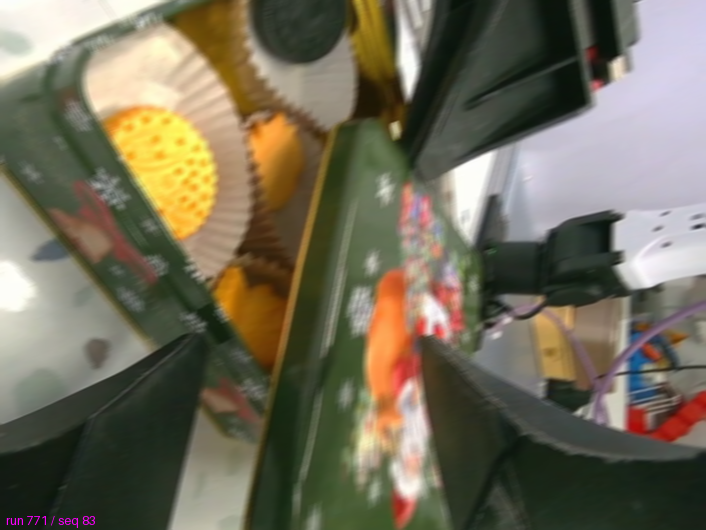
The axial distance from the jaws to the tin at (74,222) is 2.0 cm.
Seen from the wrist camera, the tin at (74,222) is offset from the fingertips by 6.9 cm left.
